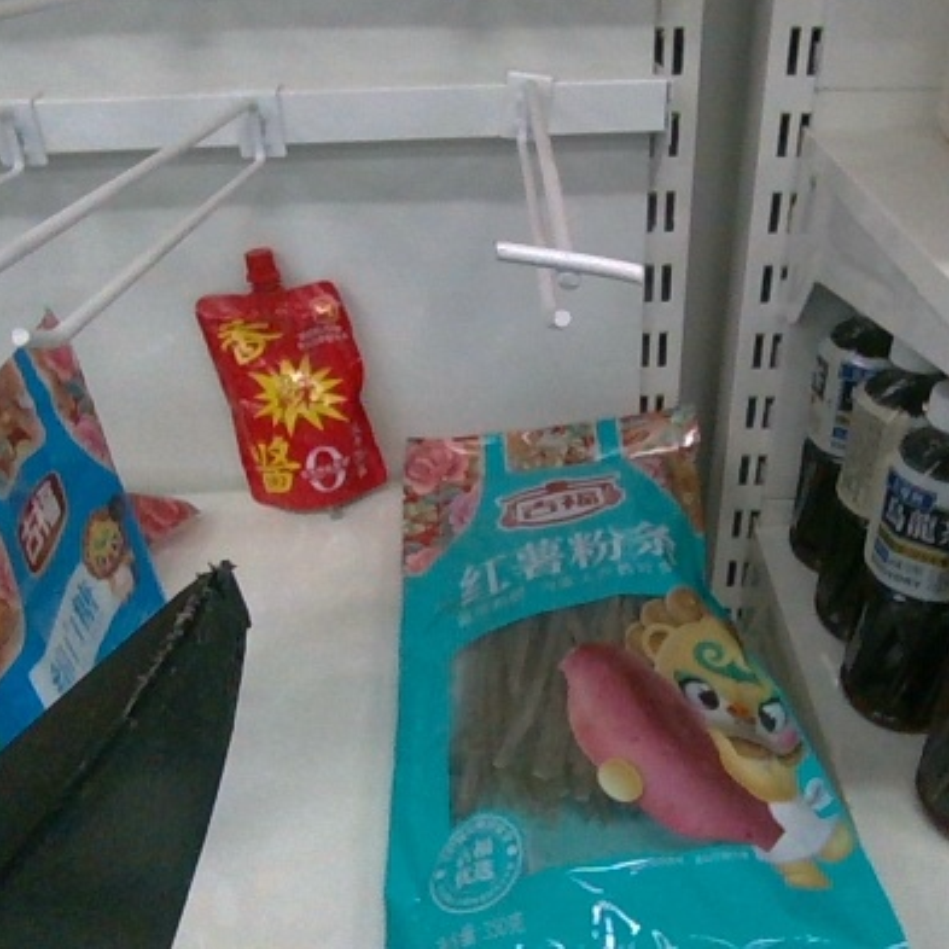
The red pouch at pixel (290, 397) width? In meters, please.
Approximately 0.091m.

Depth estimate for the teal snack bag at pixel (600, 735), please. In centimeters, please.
Maybe 43.1cm.

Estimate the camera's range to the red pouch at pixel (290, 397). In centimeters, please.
Maybe 62.5cm.

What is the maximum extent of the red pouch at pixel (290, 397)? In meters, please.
0.176m end to end.

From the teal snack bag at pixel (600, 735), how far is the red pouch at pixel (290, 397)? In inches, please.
Looks like 12.2in.

